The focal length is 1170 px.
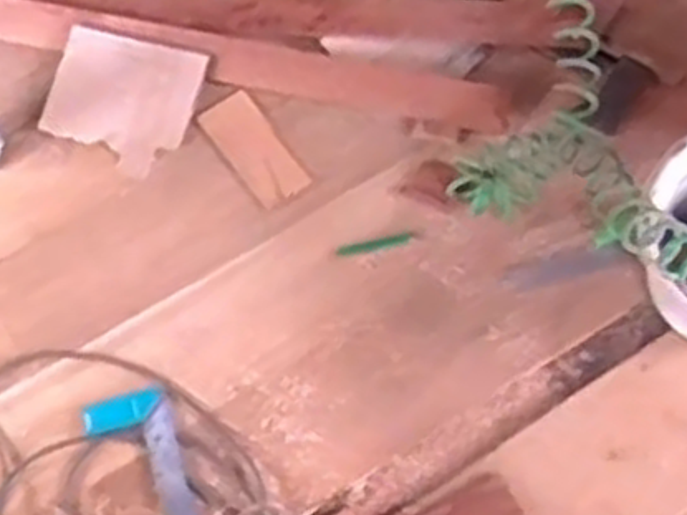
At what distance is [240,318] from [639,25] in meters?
0.72

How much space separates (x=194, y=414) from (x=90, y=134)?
45.2cm

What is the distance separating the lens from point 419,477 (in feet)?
4.79

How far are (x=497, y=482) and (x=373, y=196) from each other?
0.42 m

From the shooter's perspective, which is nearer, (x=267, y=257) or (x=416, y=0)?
(x=267, y=257)

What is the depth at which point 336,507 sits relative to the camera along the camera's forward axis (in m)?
1.47

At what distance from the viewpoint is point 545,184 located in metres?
1.58

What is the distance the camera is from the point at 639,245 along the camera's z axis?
137.0cm

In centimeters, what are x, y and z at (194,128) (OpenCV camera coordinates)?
(-21.5, -18.6, 168.2)

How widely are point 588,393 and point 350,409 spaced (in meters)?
0.30

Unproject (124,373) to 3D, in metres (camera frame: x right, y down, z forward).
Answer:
(-0.287, 0.152, 1.531)

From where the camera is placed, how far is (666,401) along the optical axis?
1.49m

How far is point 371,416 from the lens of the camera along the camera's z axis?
152.9 cm

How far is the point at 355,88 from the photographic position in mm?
1686

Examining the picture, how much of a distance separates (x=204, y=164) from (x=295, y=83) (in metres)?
0.18

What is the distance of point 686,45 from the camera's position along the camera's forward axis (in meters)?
1.67

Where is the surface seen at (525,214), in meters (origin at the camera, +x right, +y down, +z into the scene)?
(0.246, -0.058, 1.597)

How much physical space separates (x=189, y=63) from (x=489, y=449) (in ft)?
2.27

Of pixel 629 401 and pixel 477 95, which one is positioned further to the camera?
pixel 477 95

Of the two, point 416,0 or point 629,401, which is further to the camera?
point 416,0

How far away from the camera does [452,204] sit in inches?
63.51
